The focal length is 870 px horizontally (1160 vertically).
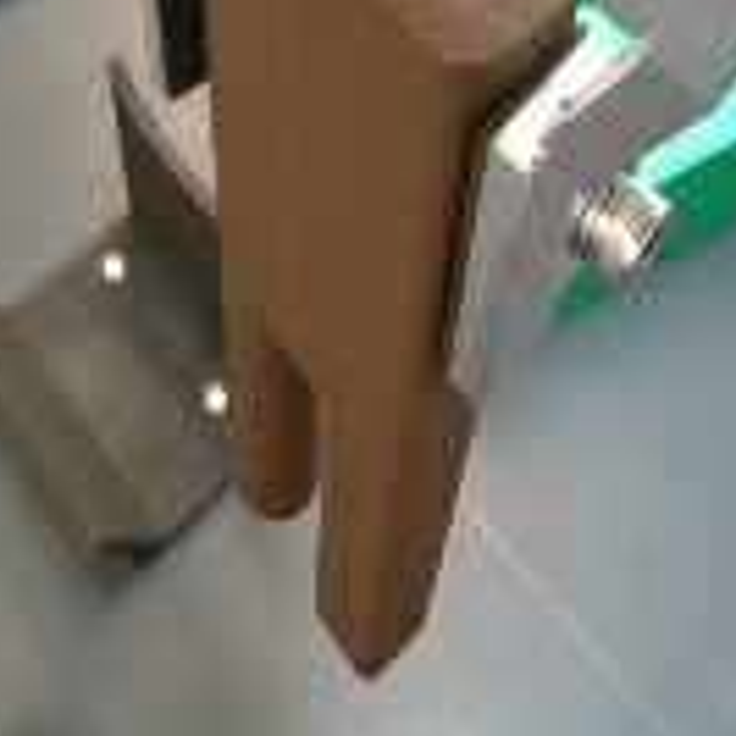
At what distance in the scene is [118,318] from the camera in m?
0.386

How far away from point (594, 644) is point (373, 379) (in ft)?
0.733

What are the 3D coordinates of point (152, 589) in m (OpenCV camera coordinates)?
(-0.086, 0.066, 0.337)

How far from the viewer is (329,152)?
0.441ft

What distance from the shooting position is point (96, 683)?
0.319 metres

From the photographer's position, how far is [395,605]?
0.654ft

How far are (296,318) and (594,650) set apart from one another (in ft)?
0.725

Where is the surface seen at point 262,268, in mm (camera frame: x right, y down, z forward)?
(-21, -15, 168)

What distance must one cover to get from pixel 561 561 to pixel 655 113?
0.276 metres

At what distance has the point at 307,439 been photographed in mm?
214

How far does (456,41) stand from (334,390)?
0.069m

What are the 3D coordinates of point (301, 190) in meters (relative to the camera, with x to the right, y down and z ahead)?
(-0.011, -0.022, 0.145)

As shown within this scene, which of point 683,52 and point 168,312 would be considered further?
point 168,312

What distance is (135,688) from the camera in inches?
12.56

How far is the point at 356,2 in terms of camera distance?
115 millimetres

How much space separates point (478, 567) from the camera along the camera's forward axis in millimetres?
354

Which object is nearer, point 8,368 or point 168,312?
point 8,368

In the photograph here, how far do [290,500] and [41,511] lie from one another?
0.168 metres

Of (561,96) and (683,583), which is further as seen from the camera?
(683,583)

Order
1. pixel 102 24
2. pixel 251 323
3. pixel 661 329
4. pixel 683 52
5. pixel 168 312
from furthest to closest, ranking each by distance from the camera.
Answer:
pixel 102 24 → pixel 661 329 → pixel 168 312 → pixel 251 323 → pixel 683 52

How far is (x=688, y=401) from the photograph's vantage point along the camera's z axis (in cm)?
39.9

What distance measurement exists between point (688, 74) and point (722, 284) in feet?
1.201

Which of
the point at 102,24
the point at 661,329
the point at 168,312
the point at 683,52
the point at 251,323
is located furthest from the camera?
the point at 102,24
